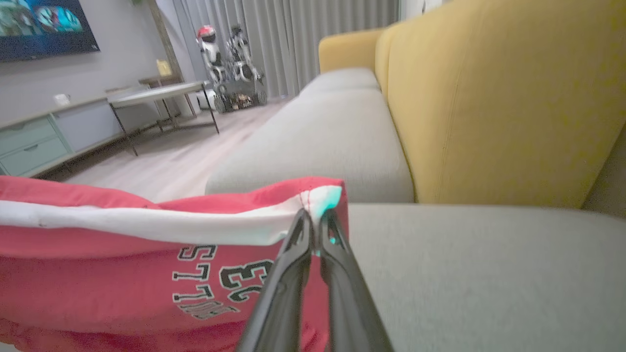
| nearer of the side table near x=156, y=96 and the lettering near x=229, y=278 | the lettering |
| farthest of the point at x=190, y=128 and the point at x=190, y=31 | the point at x=190, y=31 |
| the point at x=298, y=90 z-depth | 12.0 ft |
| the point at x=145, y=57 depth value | 9.2 ft |
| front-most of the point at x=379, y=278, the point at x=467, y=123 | the point at x=379, y=278 |
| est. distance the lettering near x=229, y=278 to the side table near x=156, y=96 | 7.7 ft |
